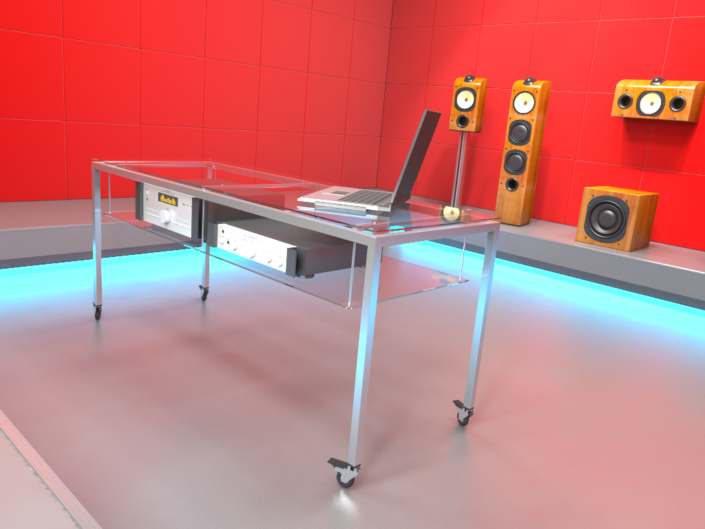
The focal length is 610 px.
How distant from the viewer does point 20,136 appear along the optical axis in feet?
12.1

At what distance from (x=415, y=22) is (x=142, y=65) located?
8.47 feet

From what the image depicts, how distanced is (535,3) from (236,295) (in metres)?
3.37

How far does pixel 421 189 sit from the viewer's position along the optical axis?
18.7 ft

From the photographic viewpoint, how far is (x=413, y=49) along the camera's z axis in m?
5.58

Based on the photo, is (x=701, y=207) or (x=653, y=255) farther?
(x=701, y=207)

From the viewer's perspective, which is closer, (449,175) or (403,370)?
(403,370)

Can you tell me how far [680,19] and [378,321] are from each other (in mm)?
3011

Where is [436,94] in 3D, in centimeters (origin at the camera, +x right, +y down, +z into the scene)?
(75, -152, 546)

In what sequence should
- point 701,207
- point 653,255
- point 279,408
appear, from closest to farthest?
point 279,408 → point 653,255 → point 701,207

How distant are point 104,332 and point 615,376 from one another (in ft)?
6.87

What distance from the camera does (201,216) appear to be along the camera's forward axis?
2.05 metres

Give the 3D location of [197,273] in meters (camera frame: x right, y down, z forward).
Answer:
(-0.88, 0.05, 3.46)

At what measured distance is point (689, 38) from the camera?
402 cm

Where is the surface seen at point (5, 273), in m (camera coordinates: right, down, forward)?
(-1.79, 0.05, 3.15)

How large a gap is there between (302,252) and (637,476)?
1166 mm

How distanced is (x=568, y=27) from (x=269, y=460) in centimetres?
413

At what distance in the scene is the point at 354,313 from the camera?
3007 mm

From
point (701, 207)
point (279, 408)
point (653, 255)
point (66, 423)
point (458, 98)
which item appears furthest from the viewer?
point (458, 98)

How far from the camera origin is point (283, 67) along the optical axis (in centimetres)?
496

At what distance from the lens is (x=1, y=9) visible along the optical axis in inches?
137

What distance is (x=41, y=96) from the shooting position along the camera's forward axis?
12.2ft

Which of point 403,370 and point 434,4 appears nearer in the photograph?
point 403,370
